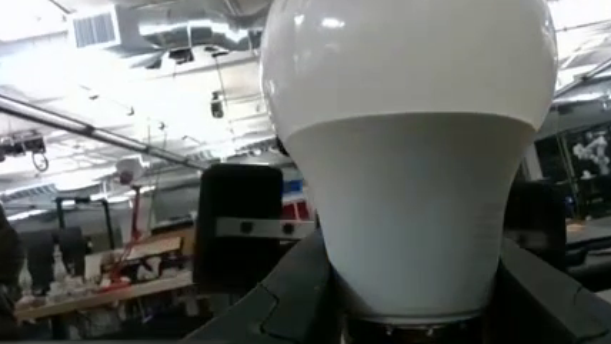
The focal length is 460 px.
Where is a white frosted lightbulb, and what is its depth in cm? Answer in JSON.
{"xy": [408, 47], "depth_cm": 7.3}
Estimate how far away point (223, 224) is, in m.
0.230
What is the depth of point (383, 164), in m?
0.077
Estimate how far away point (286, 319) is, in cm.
6.3
